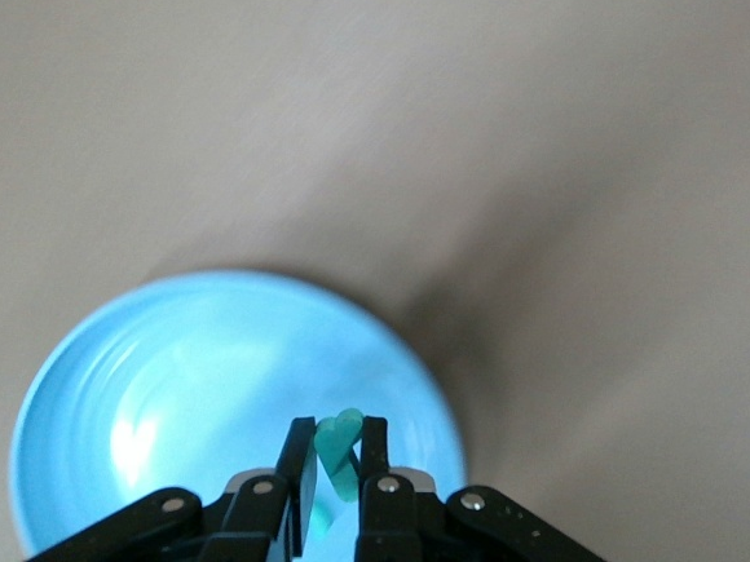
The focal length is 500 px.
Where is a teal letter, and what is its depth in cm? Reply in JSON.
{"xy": [340, 432], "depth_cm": 15.4}
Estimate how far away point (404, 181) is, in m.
0.218
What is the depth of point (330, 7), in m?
0.208
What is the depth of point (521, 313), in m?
0.225
